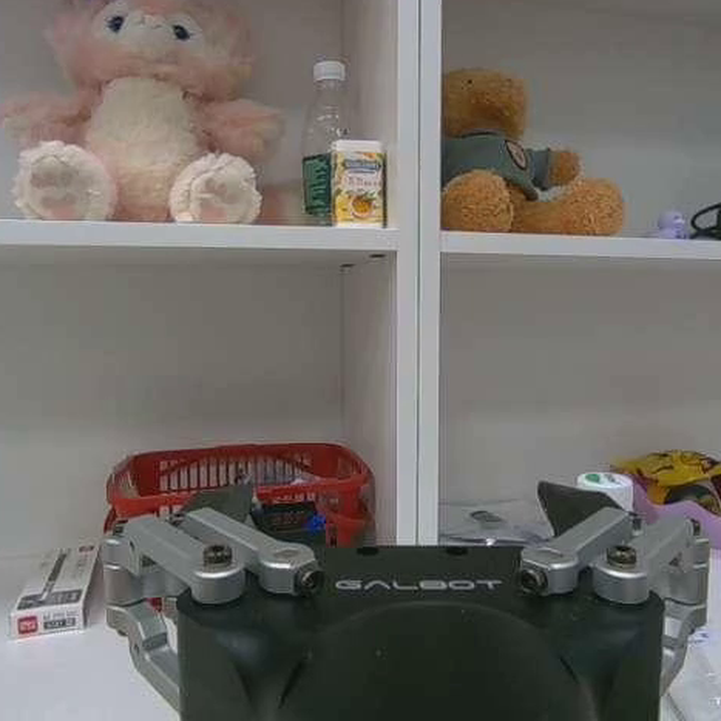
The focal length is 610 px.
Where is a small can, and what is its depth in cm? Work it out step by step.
Pixel: (360, 158)
Edge pixels: (332, 183), (383, 183)
Span in pixels = 383 - 332 = 51 px
True span ≈ 4.4 cm
Distance from the camera = focal length · true span / span in pixels = 610 · 4.4 / 51 = 52.6 cm
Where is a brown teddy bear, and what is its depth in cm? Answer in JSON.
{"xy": [496, 179], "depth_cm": 54.0}
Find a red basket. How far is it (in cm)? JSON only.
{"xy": [156, 482], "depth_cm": 67.7}
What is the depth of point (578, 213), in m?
0.594
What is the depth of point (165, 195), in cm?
54.1
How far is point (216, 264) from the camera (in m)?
0.637
